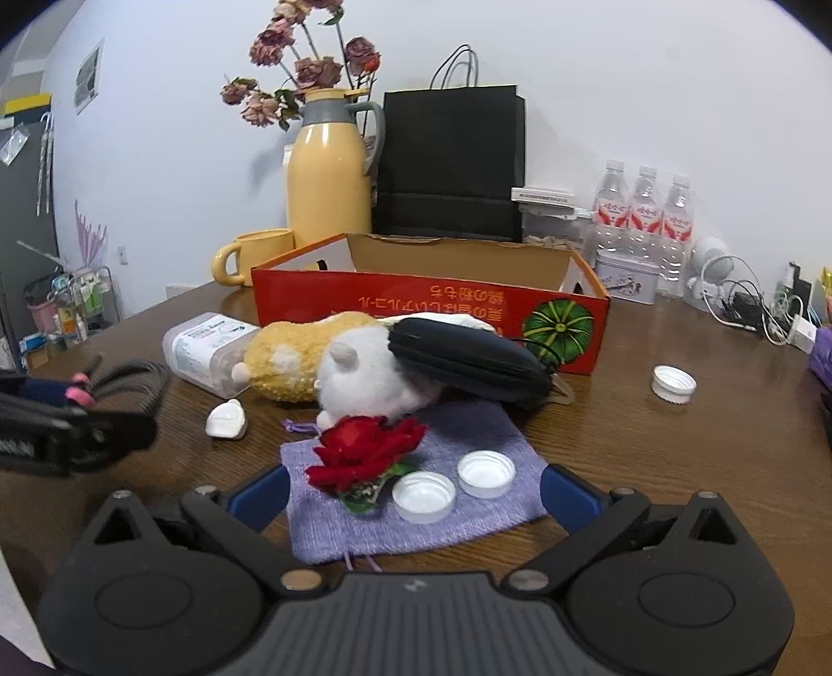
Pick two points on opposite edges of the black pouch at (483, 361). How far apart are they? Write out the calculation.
True span ≈ 2.9 cm
Opposite edges: (472, 393), (493, 333)
Span in the image = √((493 - 472)² + (393 - 333)²) = 64 px
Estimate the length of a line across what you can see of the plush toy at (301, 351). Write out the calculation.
True span ≈ 7.7 cm
Opposite edges: (258, 392), (344, 312)
Span in the image = √((344 - 258)² + (392 - 312)²) = 117 px
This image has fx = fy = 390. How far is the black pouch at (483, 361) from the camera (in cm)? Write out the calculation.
Depth = focal length × true span / span in the image = 390 × 2.9 / 64 = 17.7 cm
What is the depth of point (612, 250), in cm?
56.9
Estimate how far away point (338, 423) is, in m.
0.177
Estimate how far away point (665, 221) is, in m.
0.516
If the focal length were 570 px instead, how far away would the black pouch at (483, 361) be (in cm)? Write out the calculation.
Depth = focal length × true span / span in the image = 570 × 2.9 / 64 = 25.8 cm
